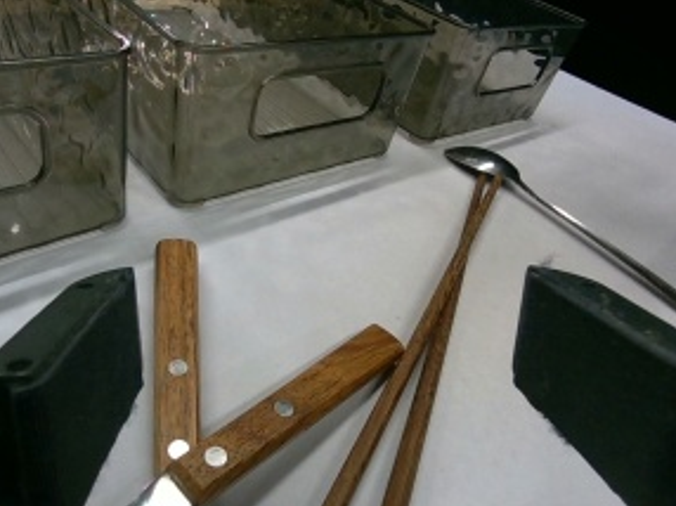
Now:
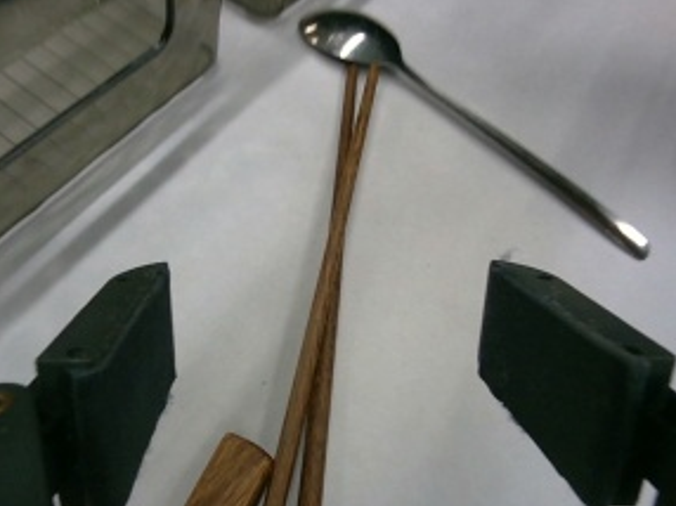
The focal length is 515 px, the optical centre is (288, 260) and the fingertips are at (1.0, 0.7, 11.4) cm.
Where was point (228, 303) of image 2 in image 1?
[378, 269]
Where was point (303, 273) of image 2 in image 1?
[435, 267]
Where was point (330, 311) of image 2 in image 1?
[454, 291]
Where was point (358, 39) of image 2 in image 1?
[487, 163]
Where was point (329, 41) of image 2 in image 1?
[466, 161]
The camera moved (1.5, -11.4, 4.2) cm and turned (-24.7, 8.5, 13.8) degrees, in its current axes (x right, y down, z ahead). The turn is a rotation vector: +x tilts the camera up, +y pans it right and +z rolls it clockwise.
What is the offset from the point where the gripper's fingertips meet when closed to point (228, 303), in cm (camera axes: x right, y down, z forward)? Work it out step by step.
Same point in image 1: (378, 269)
Lens distortion: small
With the camera's turn undone = (378, 269) rotated by (24.7, -8.5, -13.8) degrees = (276, 22)
Disparity in y = 22 − 303 = -281 px
Pixels from centre = 22 − 260 = -238 px
Depth = (focal length × move down − pixels from centre × move ahead) ÷ disparity = (515 × (-11.4) − (-238) × 4.2) ÷ (-281) = (-5871 − (-999.6)) ÷ (-281) = -4871.4 ÷ (-281) = 17.3 cm
Right of the camera = (x − centre x) × depth ÷ focal length = (228 − 288) × 17.3 ÷ 515 = -2.0 cm
Down from the camera = (y − centre y) × depth ÷ focal length = (303 − 260) × 17.3 ÷ 515 = 1.4 cm
Offset = (right, down, depth) − fingertips = (-2.0, 1.4, 17.3) − (1.0, 0.7, 11.4) = (-3.0, 0.7, 5.9) cm
Between the fingers? no
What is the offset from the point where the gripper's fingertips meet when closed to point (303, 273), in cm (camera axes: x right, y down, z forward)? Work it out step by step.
Same point in image 1: (435, 267)
Lens distortion: small
With the camera's turn undone = (435, 267) rotated by (24.7, -8.5, -13.8) degrees = (335, 7)
Disparity in y = 7 − 273 = -266 px
Pixels from centre = 7 − 260 = -253 px
Depth = (focal length × move down − pixels from centre × move ahead) ÷ disparity = (515 × (-11.4) − (-253) × 4.2) ÷ (-266) = (-5871 − (-1062.6)) ÷ (-266) = -4808.4 ÷ (-266) = 18.1 cm
Right of the camera = (x − centre x) × depth ÷ focal length = (303 − 288) × 18.1 ÷ 515 = 0.5 cm
Down from the camera = (y − centre y) × depth ÷ focal length = (273 − 260) × 18.1 ÷ 515 = 0.5 cm
Offset = (right, down, depth) − fingertips = (0.5, 0.5, 18.1) − (1.0, 0.7, 11.4) = (-0.5, -0.2, 6.7) cm
Between the fingers? no
